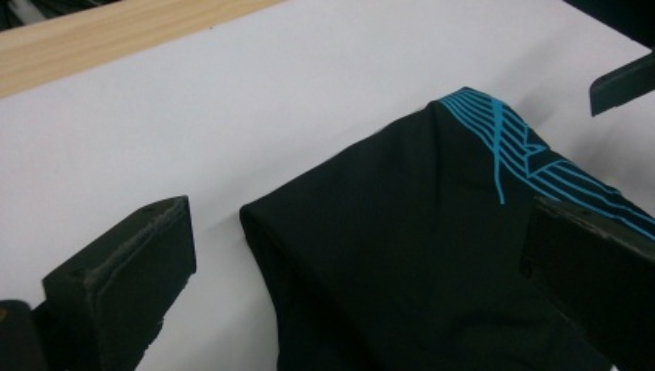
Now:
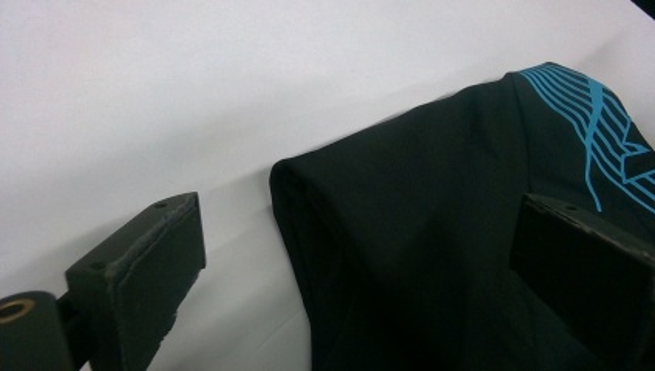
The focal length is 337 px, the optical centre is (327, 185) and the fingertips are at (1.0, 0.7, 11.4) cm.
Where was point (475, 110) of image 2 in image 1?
[398, 139]
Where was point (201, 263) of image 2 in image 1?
[191, 268]
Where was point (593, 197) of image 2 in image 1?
[499, 193]
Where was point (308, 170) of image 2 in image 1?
[262, 211]
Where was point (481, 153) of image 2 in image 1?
[398, 174]
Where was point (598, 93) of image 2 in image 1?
[499, 109]
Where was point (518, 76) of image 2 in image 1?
[438, 104]
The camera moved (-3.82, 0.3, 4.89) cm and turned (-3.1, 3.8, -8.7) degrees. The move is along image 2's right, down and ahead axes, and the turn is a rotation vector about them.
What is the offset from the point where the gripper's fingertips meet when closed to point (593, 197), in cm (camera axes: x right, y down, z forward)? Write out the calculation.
In image 1: (499, 193)
Lens distortion: small
With the camera's turn undone = (499, 193) rotated by (3.1, -3.8, 8.7) degrees = (470, 198)
Parallax in x = 470 - 593 = -123 px
Pixels from centre = 470 - 327 = 143 px
Depth = (focal length * move right - pixels from centre * move ahead) / parallax = (337 * (-3.82) - 143 * 4.89) / (-123) = (-1287.34 - 699.27) / (-123) = -1986.61 / (-123) = 16.2 cm
Right of the camera: about 13.0 cm
Down from the camera: about 0.6 cm
Offset = (right, down, depth) - fingertips = (13.0, 0.6, 16.2) - (1.0, 0.7, 11.4) = (12.0, -0.1, 4.8) cm
Would closing now pinch that exact spot? no
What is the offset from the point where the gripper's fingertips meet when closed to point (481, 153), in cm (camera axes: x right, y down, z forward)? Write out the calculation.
In image 1: (398, 174)
Lens distortion: small
With the camera's turn undone = (398, 174) rotated by (3.1, -3.8, 8.7) degrees = (377, 165)
Parallax in x = 377 - 481 = -104 px
Pixels from centre = 377 - 327 = 50 px
Depth = (focal length * move right - pixels from centre * move ahead) / parallax = (337 * (-3.82) - 50 * 4.89) / (-104) = (-1287.34 - 244.5) / (-104) = -1531.84 / (-104) = 14.7 cm
Right of the camera = (x - centre x) * depth / focal length = (481 - 327) * 14.7 / 337 = 6.7 cm
Down from the camera = (y - centre y) * depth / focal length = (153 - 185) * 14.7 / 337 = -1.4 cm
Offset = (right, down, depth) - fingertips = (6.7, -1.4, 14.7) - (1.0, 0.7, 11.4) = (5.7, -2.1, 3.3) cm
Would closing now pinch that exact spot? no
